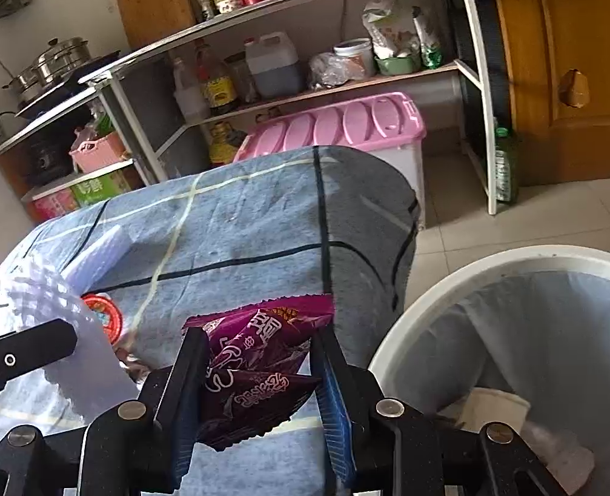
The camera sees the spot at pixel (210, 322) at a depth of 12.2 cm.
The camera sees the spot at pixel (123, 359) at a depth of 25.6 cm.
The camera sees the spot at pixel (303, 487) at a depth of 15.5 cm.
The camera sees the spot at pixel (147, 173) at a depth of 110.3 cm.
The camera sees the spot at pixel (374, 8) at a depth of 87.1 cm.
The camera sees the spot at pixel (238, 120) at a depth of 133.4 cm.
